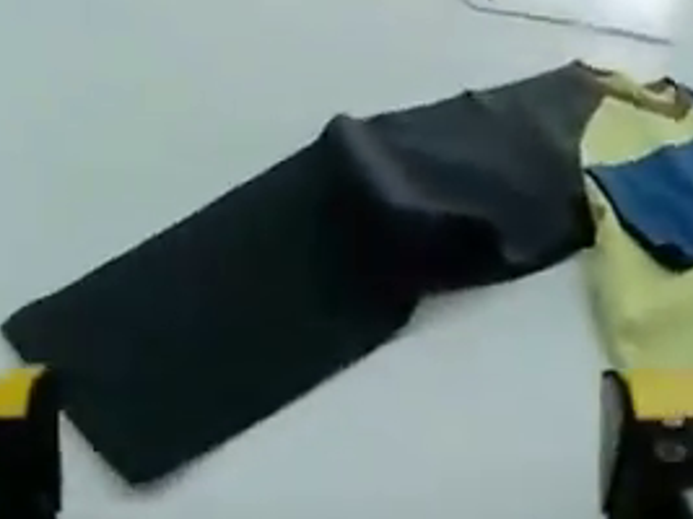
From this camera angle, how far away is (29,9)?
36.1cm

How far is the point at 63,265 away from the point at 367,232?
134 millimetres

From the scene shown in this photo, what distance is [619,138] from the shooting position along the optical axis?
35.4 cm

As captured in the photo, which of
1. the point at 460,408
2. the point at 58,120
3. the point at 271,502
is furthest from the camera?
the point at 58,120

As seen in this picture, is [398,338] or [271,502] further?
[398,338]

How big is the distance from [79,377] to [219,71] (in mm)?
227

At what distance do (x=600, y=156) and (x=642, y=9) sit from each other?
1.552 ft

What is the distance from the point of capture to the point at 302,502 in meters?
0.171

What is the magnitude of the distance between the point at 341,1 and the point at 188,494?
0.419m

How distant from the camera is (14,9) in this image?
0.355m

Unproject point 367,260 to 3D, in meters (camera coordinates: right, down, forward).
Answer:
(0.009, 0.001, 0.241)

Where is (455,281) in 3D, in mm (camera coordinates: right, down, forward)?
(49, 11, 246)

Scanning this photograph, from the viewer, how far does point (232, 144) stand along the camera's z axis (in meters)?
0.287

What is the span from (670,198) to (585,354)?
0.503ft

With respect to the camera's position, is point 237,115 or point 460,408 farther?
point 237,115

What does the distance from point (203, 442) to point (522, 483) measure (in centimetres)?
11.5

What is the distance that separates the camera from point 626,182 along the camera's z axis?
314 mm

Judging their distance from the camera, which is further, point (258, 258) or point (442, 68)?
point (442, 68)

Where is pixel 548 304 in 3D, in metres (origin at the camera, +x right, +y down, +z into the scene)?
(0.095, 0.024, 0.247)

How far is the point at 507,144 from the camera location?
12.72 inches

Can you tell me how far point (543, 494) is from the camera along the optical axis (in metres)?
0.183

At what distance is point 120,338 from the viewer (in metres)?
0.197

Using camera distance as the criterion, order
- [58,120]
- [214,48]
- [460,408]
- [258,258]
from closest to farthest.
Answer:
[460,408], [258,258], [58,120], [214,48]
